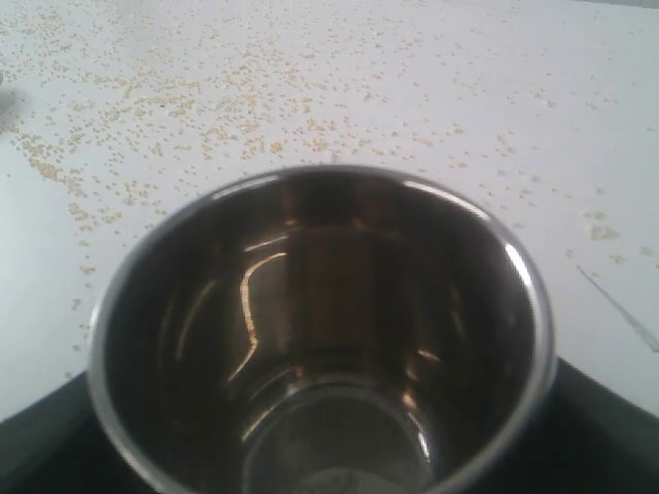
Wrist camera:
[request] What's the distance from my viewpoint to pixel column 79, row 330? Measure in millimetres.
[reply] 178 mm.
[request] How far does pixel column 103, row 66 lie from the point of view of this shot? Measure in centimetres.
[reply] 35.0 cm.
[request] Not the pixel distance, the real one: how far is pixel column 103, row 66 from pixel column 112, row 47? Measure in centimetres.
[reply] 3.2 cm.
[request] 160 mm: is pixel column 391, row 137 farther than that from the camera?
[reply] Yes.
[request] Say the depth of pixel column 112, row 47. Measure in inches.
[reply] 14.7 in.
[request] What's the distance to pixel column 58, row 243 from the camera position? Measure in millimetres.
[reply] 216 mm.
